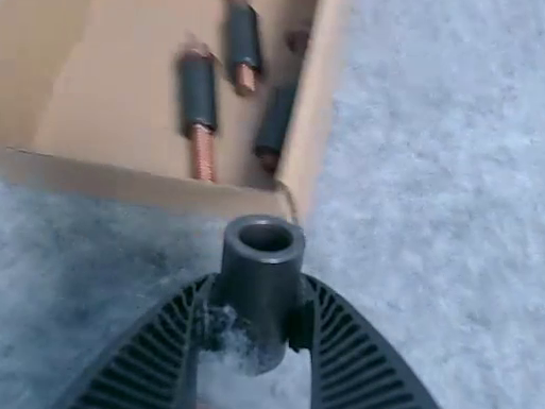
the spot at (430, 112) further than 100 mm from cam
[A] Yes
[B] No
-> [A] Yes
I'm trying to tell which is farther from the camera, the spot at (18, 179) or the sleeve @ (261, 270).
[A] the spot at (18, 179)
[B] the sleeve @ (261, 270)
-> [A] the spot at (18, 179)
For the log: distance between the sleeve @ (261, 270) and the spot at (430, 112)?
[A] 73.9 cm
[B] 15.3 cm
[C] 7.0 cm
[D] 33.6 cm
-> [B] 15.3 cm
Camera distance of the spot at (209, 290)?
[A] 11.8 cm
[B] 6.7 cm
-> [A] 11.8 cm
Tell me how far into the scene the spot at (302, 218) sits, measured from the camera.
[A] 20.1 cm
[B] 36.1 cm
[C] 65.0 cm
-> [A] 20.1 cm
